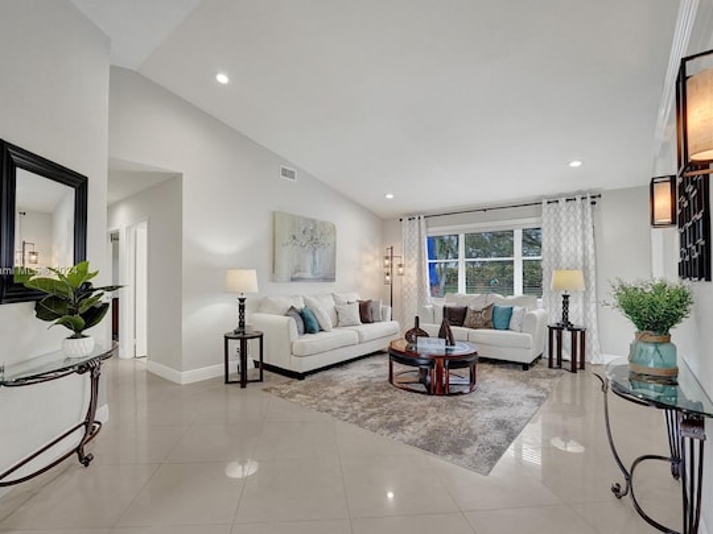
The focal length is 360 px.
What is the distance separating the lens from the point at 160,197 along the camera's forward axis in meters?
4.32

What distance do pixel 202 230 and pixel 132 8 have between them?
2166mm

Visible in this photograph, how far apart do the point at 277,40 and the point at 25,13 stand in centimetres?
169

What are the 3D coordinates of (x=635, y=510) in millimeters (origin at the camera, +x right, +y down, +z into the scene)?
(1416, 1249, 1934)

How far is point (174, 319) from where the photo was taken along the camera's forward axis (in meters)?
4.05

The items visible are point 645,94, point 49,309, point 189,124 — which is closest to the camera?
point 49,309

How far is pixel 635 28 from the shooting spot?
269cm

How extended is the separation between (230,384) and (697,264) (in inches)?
156

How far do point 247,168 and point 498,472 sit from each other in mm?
4273

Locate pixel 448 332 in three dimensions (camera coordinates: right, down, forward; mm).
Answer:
(986, 724, 4018)

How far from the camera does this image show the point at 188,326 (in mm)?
4026

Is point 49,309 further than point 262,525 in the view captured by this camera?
Yes

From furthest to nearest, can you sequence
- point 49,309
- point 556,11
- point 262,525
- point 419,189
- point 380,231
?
point 380,231 → point 419,189 → point 556,11 → point 49,309 → point 262,525

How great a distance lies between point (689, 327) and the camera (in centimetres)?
222

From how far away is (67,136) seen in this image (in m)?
2.43

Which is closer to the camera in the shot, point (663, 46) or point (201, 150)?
point (663, 46)

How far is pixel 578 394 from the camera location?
12.7 ft

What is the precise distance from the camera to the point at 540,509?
6.28 ft

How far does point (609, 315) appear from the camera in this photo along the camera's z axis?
212 inches

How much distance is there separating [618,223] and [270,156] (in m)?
5.00

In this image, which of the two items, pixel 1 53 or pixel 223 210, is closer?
pixel 1 53

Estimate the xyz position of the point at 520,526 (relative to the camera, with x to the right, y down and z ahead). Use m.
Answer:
(0.78, 1.25, 1.78)

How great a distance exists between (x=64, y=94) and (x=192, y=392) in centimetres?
286
